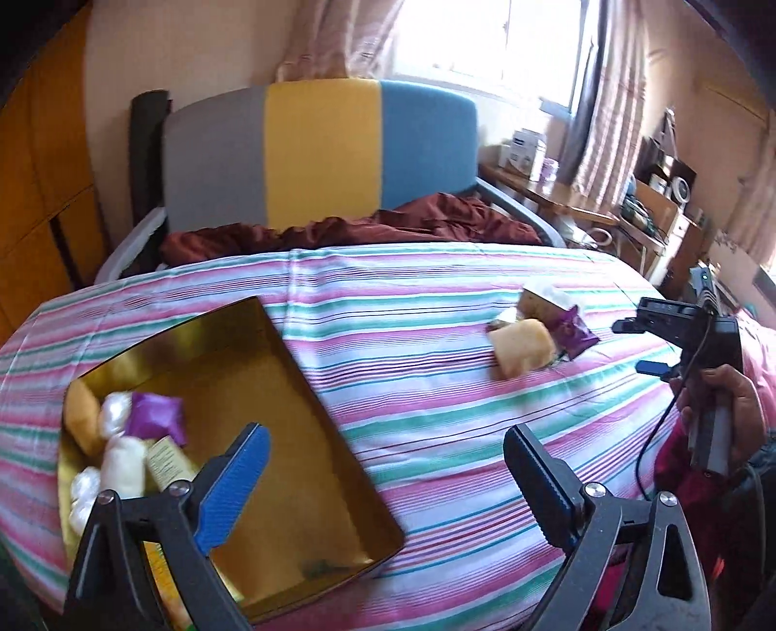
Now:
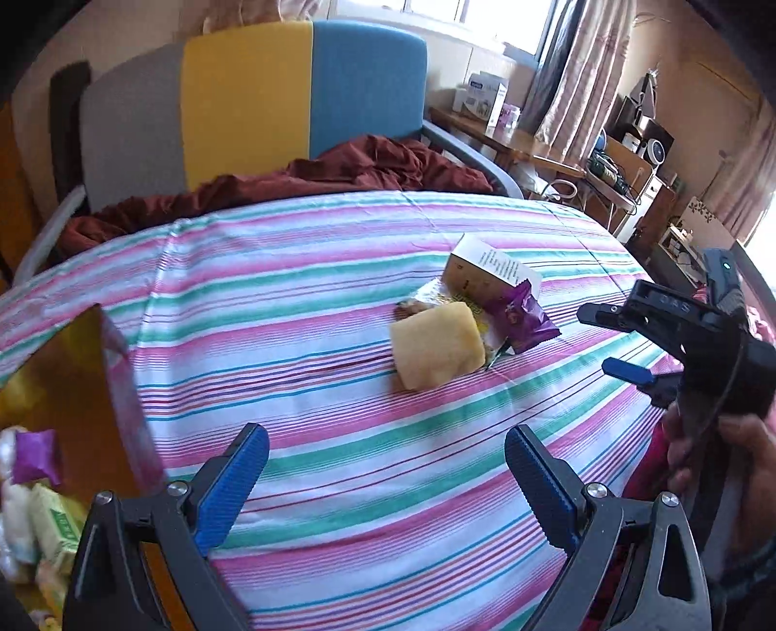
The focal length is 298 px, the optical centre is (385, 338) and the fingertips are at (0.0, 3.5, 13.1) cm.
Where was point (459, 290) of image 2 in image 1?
[530, 314]
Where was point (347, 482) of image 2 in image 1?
[468, 432]
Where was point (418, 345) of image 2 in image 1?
[510, 343]
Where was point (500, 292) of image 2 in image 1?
[557, 315]
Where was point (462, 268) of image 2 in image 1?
[531, 298]
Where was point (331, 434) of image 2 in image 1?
[455, 402]
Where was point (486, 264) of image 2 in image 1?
[547, 295]
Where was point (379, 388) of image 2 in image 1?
[483, 375]
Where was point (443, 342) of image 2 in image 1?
[526, 341]
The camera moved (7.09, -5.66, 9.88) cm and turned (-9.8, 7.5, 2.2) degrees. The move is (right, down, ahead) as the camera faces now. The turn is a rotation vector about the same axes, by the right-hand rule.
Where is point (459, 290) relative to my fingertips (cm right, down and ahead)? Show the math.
In image 1: (530, 314)
Lens distortion: small
Corrected for the turn = (530, 314) rotated by (9.8, -7.5, -2.2) degrees = (486, 259)
Shift in y = 259 - 290 = -31 px
Pixels from centre = 259 - 338 = -79 px
Depth = (focal length · move down - pixels from centre · move ahead) / shift = (298 · (-5.66) - (-79) · 9.88) / (-31) = (-1686.68 - (-780.52)) / (-31) = -906.16 / (-31) = 29.2 cm
Right of the camera ≈ 7.5 cm
Down from the camera ≈ -4.9 cm
From the fingertips = (right, down, depth) - fingertips = (7.5, -4.9, 29.2) - (0.0, 3.5, 13.1) = (7.5, -8.4, 16.1) cm
Between the fingers? no
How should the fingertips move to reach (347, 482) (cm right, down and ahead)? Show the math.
In image 1: (468, 432)
Lens distortion: small
Corrected for the turn = (468, 432) rotated by (9.8, -7.5, -2.2) degrees = (427, 374)
Shift in y = 374 - 482 = -108 px
Pixels from centre = 374 - 338 = 36 px
Depth = (focal length · move down - pixels from centre · move ahead) / shift = (298 · (-5.66) - 36 · 9.88) / (-108) = (-1686.68 - 355.68) / (-108) = -2042.36 / (-108) = 18.9 cm
Right of the camera ≈ -2.7 cm
Down from the camera ≈ 9.9 cm
From the fingertips = (right, down, depth) - fingertips = (-2.7, 9.9, 18.9) - (0.0, 3.5, 13.1) = (-2.7, 6.4, 5.8) cm
Between the fingers? no
